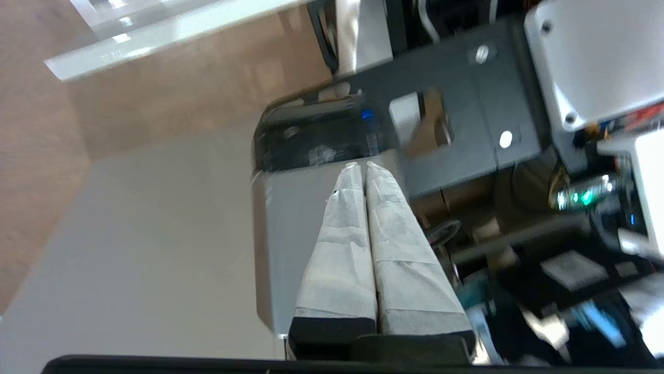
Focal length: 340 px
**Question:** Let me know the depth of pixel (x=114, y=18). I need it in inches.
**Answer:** 13.2 inches.

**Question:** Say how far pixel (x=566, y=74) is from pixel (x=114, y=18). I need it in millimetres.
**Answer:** That's roughly 453 millimetres.

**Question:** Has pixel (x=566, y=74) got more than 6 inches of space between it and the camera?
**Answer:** Yes.

